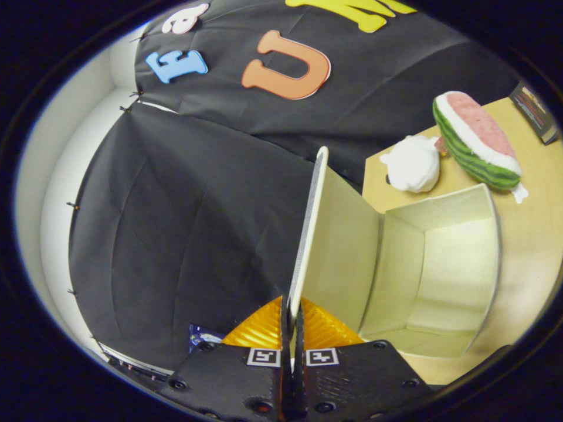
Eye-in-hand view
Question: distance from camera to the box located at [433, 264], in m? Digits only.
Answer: 0.28

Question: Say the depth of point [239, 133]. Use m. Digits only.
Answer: 0.86

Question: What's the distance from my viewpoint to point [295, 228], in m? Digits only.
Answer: 0.91

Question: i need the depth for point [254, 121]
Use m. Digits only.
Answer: 0.81

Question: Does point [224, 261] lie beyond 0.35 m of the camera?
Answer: yes

